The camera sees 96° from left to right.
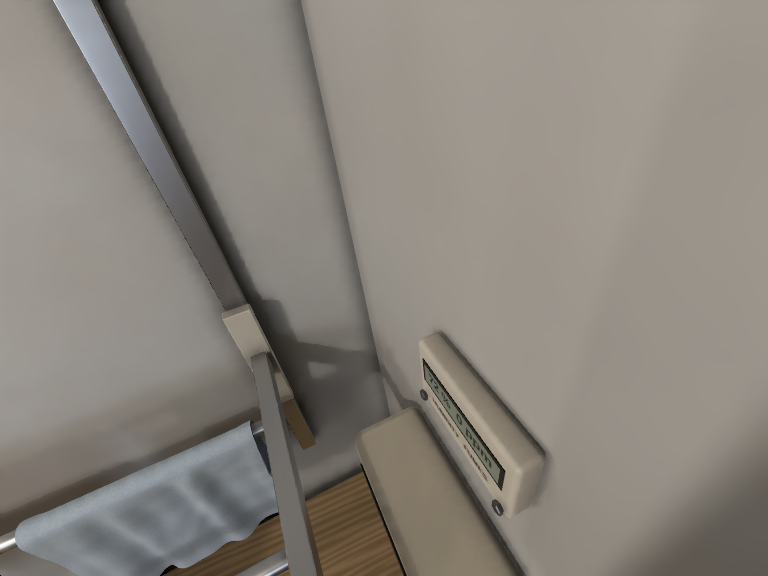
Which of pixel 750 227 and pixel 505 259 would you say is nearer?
pixel 750 227

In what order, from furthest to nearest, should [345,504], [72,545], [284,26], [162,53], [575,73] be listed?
1. [345,504]
2. [72,545]
3. [284,26]
4. [162,53]
5. [575,73]

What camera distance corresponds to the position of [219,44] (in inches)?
14.46

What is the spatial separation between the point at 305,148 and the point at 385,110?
0.21 meters

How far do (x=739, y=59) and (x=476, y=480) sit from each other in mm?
427

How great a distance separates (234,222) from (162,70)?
17.7 cm

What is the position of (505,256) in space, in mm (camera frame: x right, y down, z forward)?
(70, -18, 202)

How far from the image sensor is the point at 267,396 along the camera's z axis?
48.5cm

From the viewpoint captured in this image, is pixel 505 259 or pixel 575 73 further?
pixel 505 259

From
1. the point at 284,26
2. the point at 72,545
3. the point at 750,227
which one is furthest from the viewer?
the point at 72,545

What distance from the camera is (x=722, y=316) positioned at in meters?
0.11

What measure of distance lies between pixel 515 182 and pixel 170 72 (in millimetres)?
385

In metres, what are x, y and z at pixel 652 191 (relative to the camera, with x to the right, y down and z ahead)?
(0.089, -0.032, 0.116)

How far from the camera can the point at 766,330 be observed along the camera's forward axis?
0.10 meters

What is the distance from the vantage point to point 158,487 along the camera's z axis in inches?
17.03

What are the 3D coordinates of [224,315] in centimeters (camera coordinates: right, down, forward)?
(-22.8, 3.9, 50.1)

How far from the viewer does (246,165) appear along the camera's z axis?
43.9cm

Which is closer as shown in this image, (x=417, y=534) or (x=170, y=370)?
(x=417, y=534)

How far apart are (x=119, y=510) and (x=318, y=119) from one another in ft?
1.76

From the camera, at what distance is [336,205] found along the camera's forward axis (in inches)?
20.39

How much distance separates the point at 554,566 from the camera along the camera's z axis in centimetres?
29.2

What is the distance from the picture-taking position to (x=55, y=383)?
487 millimetres

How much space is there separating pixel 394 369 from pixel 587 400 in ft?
1.50
